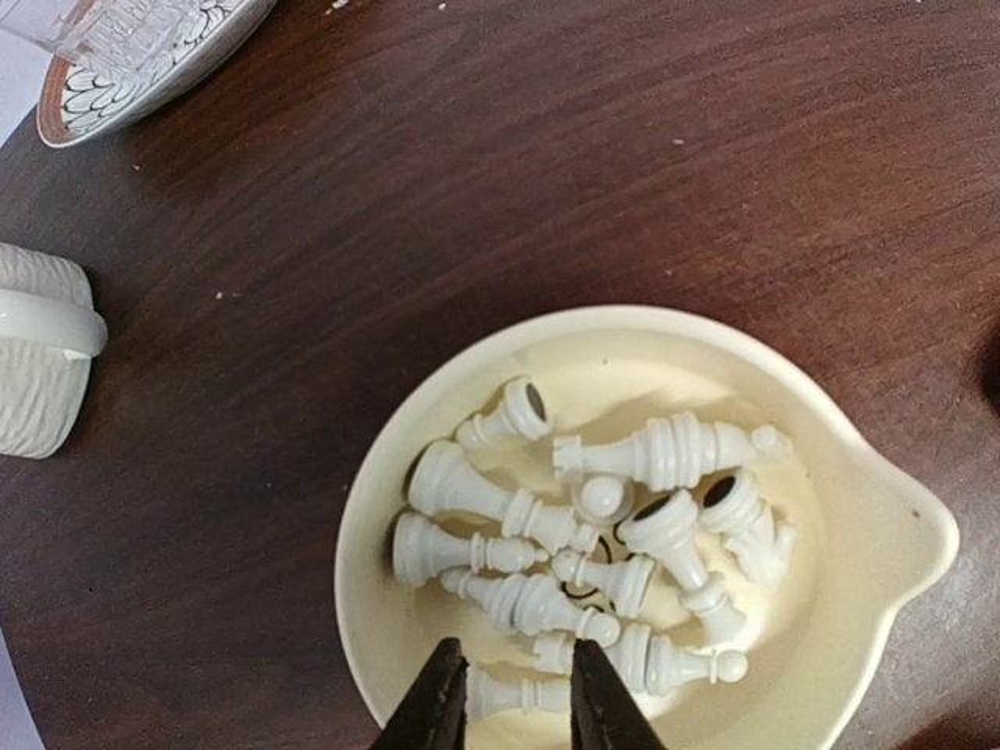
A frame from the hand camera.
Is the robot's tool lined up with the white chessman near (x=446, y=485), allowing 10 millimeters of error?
nope
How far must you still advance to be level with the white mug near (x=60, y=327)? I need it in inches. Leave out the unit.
2.9
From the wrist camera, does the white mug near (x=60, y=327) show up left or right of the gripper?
left
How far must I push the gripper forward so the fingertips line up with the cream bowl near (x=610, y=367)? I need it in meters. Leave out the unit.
0.057
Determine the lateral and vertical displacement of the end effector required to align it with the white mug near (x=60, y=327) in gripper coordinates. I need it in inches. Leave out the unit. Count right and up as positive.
[-6.6, 1.9]
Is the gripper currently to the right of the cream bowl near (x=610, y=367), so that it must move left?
nope
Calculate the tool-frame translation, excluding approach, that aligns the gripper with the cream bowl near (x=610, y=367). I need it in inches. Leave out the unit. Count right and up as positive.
[0.9, 1.5]
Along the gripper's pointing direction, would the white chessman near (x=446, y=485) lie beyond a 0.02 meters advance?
yep
